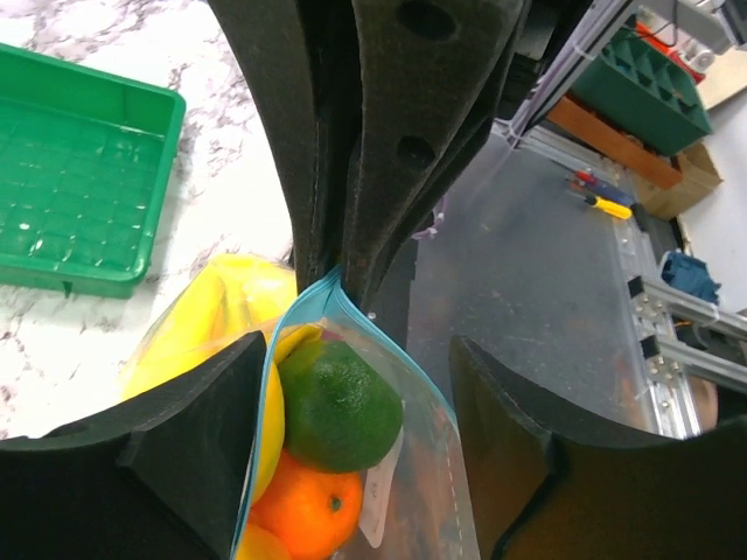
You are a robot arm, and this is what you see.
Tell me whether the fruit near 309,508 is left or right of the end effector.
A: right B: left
B
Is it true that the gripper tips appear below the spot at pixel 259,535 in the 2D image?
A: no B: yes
A
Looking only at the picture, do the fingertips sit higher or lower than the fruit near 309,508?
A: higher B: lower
A
